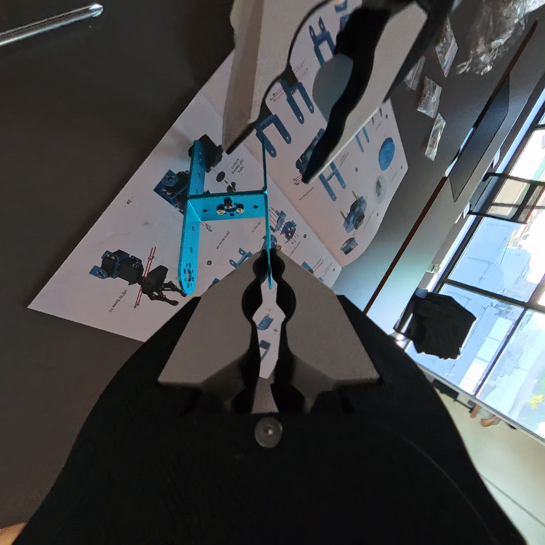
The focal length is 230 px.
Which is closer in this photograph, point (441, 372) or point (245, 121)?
point (245, 121)

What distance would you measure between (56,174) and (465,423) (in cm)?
389.0

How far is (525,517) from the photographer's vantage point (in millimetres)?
1633

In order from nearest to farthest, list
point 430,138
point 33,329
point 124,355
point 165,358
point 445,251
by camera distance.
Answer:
point 165,358 < point 33,329 < point 124,355 < point 430,138 < point 445,251

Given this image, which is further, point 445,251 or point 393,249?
point 445,251

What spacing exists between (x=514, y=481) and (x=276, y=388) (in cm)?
315.5

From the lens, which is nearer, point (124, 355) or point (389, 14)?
point (389, 14)

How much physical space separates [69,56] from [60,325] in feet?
0.609

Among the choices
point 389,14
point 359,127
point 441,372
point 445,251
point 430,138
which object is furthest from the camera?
point 445,251

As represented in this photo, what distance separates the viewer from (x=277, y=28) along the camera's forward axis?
9.9 cm

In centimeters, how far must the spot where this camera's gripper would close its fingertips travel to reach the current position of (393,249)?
37.8

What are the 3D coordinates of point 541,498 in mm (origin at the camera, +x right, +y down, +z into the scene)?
(2051, 1722, 1742)

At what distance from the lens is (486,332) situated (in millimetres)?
2650

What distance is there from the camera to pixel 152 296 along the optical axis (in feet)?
0.707

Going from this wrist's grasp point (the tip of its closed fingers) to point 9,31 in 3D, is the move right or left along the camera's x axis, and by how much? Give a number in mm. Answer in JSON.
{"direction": "left", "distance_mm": 138}

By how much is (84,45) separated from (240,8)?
0.343 ft

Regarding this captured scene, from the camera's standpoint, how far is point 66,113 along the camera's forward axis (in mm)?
148

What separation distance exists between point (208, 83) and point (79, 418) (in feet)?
1.042

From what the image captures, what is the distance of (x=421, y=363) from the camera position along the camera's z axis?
2890mm

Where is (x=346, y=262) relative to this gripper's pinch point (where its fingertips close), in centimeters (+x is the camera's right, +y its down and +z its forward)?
(11.9, -0.3, 21.0)

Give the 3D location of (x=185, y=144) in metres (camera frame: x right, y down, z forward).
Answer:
(-0.072, -0.107, 0.190)

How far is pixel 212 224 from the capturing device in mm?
226

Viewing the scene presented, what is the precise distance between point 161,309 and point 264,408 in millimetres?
257

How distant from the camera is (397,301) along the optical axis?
535 mm

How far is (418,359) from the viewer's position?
291.2cm

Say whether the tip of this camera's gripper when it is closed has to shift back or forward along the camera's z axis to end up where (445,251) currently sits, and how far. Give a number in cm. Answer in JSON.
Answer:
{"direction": "forward", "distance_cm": 282.9}

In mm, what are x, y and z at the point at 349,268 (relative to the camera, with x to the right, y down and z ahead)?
(128, -6, 382)
